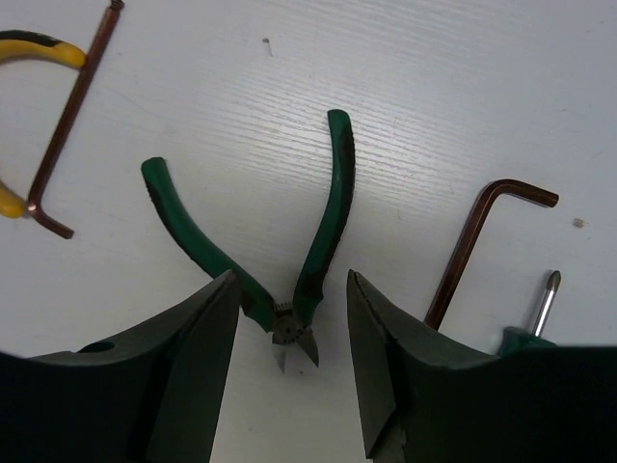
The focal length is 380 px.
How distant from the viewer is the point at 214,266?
0.726 ft

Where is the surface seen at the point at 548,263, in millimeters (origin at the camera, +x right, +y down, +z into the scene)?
(141, 16, 221)

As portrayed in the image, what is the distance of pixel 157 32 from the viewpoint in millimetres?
220

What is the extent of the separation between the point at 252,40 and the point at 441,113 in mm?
117

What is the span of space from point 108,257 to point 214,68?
0.14 meters

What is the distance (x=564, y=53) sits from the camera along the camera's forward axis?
0.672 ft

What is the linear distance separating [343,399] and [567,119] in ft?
0.70

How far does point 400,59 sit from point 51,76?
0.689 feet

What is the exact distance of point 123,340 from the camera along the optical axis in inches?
3.17

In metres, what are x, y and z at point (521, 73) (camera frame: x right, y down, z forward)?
(0.118, -0.091, 0.208)

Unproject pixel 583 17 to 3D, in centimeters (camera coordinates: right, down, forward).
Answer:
(14.8, -11.8, 20.2)

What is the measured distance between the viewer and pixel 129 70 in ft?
0.74

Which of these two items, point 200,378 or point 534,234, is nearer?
point 200,378

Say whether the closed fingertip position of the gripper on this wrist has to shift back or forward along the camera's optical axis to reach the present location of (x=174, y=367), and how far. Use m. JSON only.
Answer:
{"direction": "back", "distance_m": 0.073}

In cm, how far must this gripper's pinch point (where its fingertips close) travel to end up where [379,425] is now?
7.5

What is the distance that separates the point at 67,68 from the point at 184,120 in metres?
0.08

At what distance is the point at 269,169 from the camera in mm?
226

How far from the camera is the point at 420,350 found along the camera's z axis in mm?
73

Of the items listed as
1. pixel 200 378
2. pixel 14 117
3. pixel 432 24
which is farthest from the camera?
pixel 14 117

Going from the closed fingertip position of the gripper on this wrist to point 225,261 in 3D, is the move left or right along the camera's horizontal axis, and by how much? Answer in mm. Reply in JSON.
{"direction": "left", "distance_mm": 43}

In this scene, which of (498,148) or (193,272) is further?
(193,272)

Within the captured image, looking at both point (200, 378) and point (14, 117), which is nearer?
point (200, 378)

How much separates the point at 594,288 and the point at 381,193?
13.8cm

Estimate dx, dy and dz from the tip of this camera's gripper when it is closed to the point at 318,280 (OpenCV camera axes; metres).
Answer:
(0.012, 0.008, 0.070)

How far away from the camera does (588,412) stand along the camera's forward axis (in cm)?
3.1

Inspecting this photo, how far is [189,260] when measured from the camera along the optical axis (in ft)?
0.78

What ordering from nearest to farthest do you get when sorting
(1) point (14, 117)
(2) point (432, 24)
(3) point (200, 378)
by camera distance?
(3) point (200, 378) < (2) point (432, 24) < (1) point (14, 117)
